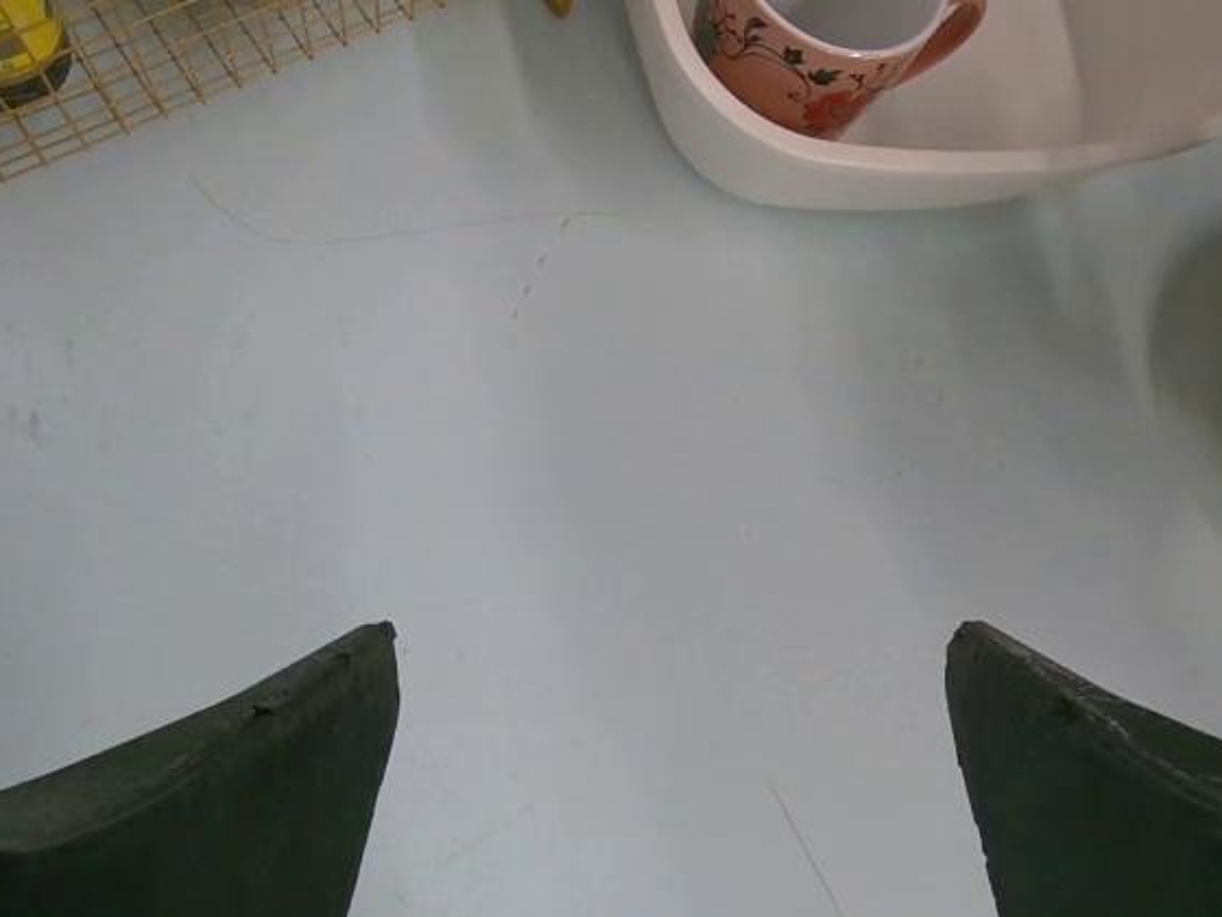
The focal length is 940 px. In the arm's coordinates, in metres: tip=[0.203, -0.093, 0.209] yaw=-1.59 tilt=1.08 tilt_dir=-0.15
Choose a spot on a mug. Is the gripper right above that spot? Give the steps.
Mug: pixel (806, 55)
Spot straight below the gripper: (541, 684)
Offset right in the image ≈ 0.070 m
Offset up in the image ≈ 0.198 m
Image right, in the arm's axes = (cos(yaw), sin(yaw)) = (cos(-1.59), sin(-1.59)) = (-0.019, -1.000)
Image up, in the arm's axes = (-sin(yaw), cos(yaw)) = (1.000, -0.019)
Move = offset right × image right + offset up × image up = 0.070 × (-0.019, -1.000) + 0.198 × (1.000, -0.019) = (0.197, -0.074) m
Goal = tip + move = (0.203, -0.093) + (0.197, -0.074) = (0.400, -0.167) m
Length of the move = √(0.197² + (-0.074)²) = 0.210 m
Lined up (within 0.02 m)? 0.210 ≥ 0.02, so no
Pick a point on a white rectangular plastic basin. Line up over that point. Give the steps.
White rectangular plastic basin: pixel (1087, 86)
Spot straight below the gripper: (541, 684)
Offset right in the image ≈ 0.258 m
Offset up in the image ≈ 0.291 m
Image right, in the arm's axes = (cos(yaw), sin(yaw)) = (cos(-1.59), sin(-1.59)) = (-0.019, -1.000)
Image up, in the arm's axes = (-sin(yaw), cos(yaw)) = (1.000, -0.019)
Move = offset right × image right + offset up × image up = 0.258 × (-0.019, -1.000) + 0.291 × (1.000, -0.019) = (0.286, -0.264) m
Goal = tip + move = (0.203, -0.093) + (0.286, -0.264) = (0.489, -0.357) m
Length of the move = √(0.286² + (-0.264)²) = 0.389 m
Lined up already (within 0.02 m)? 0.389 ≥ 0.02, so no
